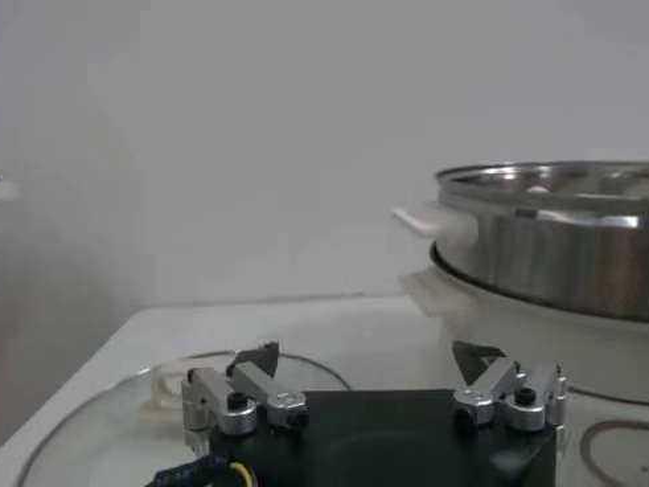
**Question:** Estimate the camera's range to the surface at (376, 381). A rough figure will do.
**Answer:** 0.46 m.

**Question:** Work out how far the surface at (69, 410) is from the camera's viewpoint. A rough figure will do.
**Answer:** 0.44 m.

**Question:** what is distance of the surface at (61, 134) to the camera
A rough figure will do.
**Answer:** 0.63 m.

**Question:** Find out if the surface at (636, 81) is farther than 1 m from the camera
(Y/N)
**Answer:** N.

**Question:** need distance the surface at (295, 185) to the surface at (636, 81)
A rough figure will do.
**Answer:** 0.54 m.

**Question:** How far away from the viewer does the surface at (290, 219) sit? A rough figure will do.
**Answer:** 0.66 m.

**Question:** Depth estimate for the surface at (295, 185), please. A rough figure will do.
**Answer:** 0.65 m.

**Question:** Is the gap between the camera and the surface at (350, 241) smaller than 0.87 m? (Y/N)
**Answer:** Y.

